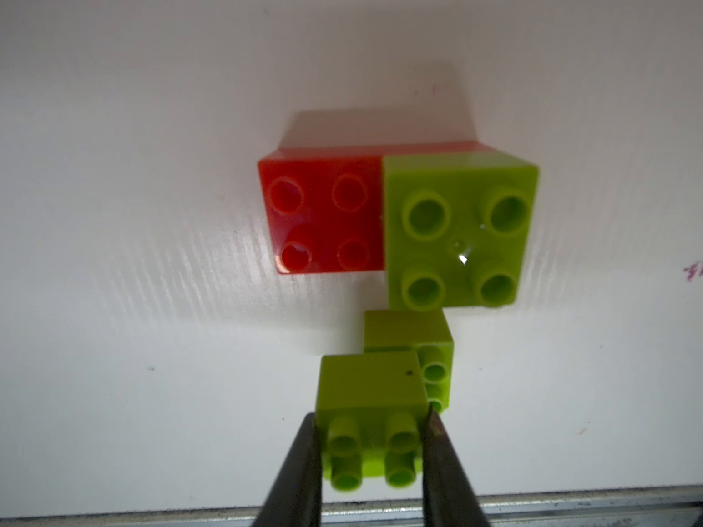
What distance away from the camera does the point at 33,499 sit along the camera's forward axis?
170 mm

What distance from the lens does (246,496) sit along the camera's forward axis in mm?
169

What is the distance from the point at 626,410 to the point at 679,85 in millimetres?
136

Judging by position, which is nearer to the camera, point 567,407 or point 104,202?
point 104,202

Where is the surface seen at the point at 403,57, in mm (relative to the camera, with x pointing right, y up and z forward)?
(15, 56, 87)

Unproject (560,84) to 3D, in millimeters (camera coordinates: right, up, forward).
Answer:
(64, 51, 88)

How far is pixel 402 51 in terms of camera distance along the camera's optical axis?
87 mm

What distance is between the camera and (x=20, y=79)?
0.09 m

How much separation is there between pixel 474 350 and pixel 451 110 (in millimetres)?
90

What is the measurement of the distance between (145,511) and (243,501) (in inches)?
2.19

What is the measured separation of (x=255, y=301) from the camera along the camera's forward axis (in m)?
0.12

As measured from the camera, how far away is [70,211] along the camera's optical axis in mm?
107

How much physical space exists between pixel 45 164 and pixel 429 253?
0.397ft

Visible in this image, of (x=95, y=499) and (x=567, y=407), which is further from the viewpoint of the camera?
(x=95, y=499)

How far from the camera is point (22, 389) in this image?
0.14m

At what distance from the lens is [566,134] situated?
0.308 ft

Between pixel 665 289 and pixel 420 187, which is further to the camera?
pixel 665 289

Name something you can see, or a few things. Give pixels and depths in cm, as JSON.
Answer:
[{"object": "green brick", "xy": [369, 384], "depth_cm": 8.9}, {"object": "green square", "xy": [458, 230], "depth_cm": 6.5}, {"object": "red brick", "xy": [324, 218], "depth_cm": 8.1}]
